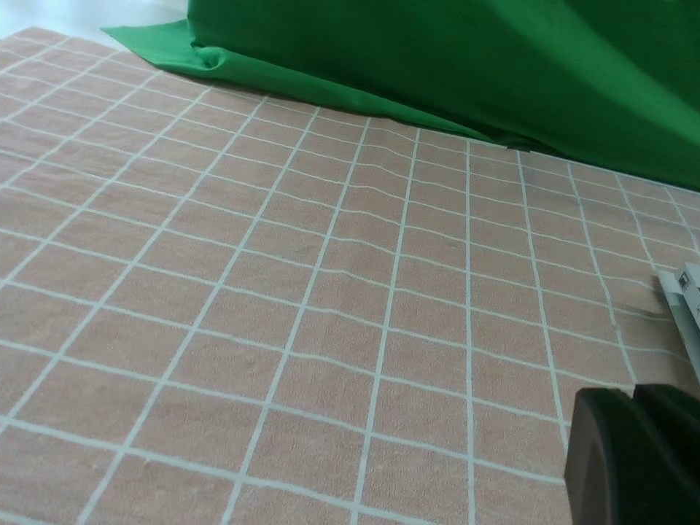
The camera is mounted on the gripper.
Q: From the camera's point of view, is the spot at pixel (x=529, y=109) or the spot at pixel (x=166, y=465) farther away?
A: The spot at pixel (x=529, y=109)
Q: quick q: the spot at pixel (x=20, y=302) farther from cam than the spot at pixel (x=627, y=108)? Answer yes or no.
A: No
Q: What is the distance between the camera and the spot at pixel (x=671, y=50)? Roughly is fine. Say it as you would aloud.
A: Fifty-seven centimetres
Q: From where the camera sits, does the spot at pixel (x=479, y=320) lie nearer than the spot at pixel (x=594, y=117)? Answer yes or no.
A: Yes
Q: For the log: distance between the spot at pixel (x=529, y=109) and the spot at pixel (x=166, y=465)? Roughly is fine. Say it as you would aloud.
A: Forty-seven centimetres
